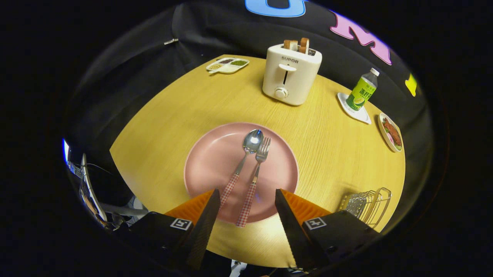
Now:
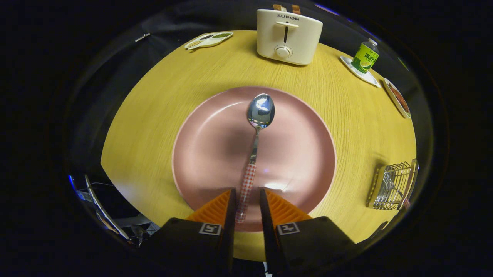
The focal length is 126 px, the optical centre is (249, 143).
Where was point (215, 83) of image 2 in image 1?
[225, 113]
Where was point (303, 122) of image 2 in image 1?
[281, 153]
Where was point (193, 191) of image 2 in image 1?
[193, 188]
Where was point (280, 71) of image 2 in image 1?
[276, 109]
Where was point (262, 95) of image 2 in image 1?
[256, 130]
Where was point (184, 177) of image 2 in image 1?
[189, 177]
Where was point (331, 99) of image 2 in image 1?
[311, 137]
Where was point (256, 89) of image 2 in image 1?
[252, 125]
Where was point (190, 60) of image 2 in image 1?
[209, 84]
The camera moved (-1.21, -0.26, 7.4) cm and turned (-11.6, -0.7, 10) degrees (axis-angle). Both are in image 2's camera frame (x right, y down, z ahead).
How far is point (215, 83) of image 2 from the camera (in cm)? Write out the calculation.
Match in image 1: (225, 113)
Lens distortion: too large to triangulate
Depth ~ 20.7 cm
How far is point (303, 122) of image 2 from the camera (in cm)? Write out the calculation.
Match in image 1: (281, 153)
Lens distortion: too large to triangulate
Depth ~ 16.2 cm
